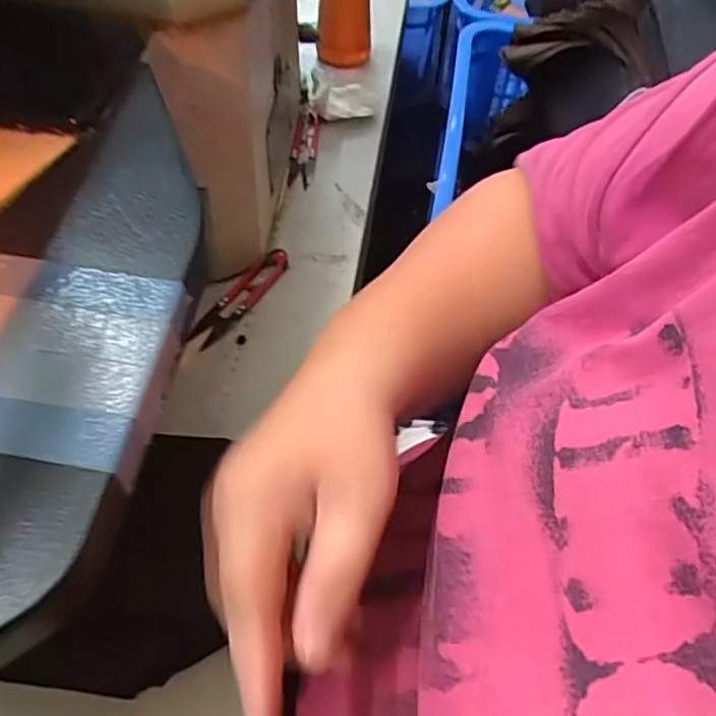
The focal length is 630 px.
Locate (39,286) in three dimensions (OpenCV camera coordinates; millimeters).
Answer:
(-117, -26, 233)

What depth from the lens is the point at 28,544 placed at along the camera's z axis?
17.9 cm

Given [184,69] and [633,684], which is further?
[184,69]

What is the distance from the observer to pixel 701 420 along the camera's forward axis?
0.207m

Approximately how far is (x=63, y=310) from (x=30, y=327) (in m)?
0.012

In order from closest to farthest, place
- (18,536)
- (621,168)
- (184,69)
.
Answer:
(18,536)
(621,168)
(184,69)

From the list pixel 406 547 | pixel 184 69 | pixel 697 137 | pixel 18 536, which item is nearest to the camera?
pixel 18 536

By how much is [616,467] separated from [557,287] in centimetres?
12.8

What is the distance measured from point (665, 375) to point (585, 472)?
44 mm

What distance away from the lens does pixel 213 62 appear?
1.202 feet

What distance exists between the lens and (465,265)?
0.346m

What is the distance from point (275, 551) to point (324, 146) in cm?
45.6

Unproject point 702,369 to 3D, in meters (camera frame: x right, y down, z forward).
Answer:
(0.116, 0.004, 0.214)

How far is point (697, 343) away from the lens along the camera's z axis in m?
0.217

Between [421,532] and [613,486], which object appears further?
[421,532]

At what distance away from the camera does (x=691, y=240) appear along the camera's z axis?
0.754 feet

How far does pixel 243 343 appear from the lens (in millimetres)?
452

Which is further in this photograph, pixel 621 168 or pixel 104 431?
pixel 621 168

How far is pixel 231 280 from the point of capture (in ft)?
1.590

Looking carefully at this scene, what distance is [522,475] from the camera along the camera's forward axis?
0.788 feet

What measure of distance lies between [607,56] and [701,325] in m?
0.556

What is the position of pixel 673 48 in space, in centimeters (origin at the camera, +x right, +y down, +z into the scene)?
(31.0, -30.4, 62.0)

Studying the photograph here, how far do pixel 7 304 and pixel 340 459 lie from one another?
132 mm
